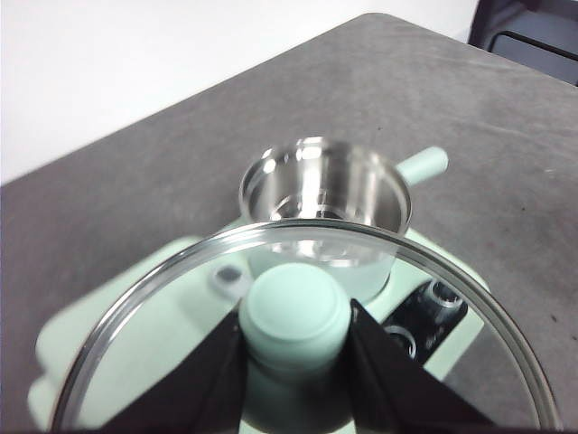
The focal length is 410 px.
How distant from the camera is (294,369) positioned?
0.331ft

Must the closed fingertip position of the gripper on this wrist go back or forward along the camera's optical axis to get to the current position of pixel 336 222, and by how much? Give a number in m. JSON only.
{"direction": "forward", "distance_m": 0.067}

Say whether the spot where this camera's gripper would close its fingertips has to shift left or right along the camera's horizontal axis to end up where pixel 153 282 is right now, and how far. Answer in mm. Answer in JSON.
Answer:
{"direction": "left", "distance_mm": 60}

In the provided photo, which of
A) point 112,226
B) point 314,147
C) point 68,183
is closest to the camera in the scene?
point 314,147

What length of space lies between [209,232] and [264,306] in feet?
1.39

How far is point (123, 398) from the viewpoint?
14.9cm

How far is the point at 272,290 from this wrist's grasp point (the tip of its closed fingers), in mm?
18

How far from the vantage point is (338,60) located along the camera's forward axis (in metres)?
0.81

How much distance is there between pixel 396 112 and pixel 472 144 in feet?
0.44

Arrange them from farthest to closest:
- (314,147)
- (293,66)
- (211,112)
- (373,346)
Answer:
1. (293,66)
2. (211,112)
3. (314,147)
4. (373,346)

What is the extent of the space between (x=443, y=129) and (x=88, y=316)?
0.57m

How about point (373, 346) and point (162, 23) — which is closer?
point (373, 346)

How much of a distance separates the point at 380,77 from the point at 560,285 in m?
0.48

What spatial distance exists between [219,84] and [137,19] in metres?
0.19

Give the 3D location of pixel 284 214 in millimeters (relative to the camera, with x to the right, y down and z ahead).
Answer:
(-12, -3, 432)

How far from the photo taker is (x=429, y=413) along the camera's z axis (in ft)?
0.23

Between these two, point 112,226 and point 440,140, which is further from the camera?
point 440,140

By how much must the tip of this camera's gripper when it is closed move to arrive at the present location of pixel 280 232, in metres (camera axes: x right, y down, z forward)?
(-0.008, -0.023, 0.065)

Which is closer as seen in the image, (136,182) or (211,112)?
(136,182)

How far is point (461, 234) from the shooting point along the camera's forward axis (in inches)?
20.73

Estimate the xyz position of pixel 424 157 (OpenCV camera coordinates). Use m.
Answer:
(0.138, -0.064, 0.440)

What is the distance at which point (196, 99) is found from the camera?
0.71 m

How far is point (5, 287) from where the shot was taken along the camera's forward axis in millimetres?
460

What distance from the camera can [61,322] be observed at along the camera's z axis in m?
0.34

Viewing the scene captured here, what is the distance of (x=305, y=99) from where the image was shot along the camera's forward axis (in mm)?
722

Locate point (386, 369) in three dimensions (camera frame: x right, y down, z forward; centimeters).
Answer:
(1.8, 3.0, 8.2)

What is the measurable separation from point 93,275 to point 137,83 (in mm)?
320
